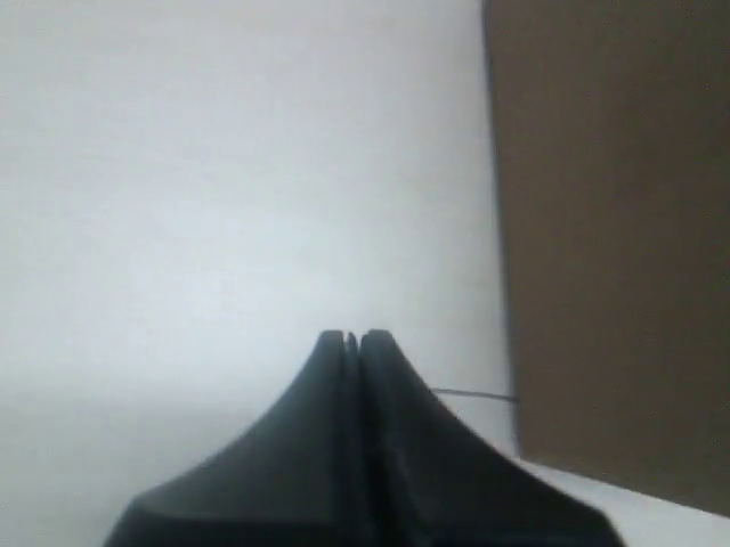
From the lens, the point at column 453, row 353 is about 14 inches away.
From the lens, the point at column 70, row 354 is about 12 inches away.
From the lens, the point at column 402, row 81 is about 16 inches away.
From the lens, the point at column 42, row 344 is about 12 inches away.
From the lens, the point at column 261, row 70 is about 15 inches away.
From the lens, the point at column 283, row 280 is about 13 inches away.
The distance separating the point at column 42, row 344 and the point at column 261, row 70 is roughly 8 inches.
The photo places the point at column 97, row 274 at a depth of 13 inches.
